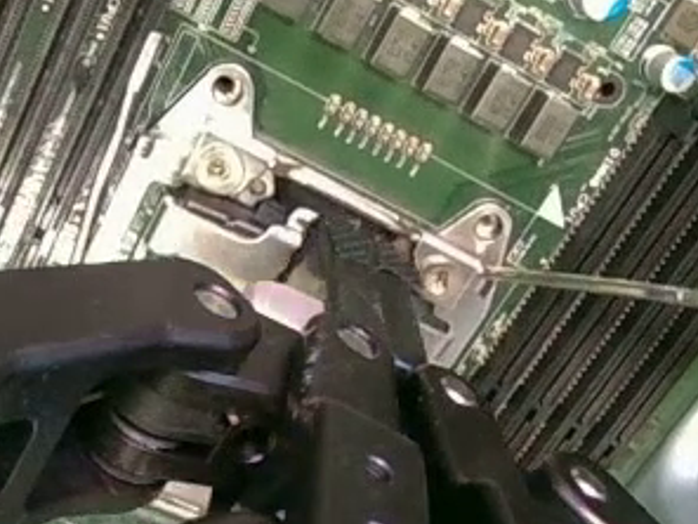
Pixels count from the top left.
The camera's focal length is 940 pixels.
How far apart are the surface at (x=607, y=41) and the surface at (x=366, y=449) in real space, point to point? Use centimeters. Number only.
11
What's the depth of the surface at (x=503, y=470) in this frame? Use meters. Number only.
0.11
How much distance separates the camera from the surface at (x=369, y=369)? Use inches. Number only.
5
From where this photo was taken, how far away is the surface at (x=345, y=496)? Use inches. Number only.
3
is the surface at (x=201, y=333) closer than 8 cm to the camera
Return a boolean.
false
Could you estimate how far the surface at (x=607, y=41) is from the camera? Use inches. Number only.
7
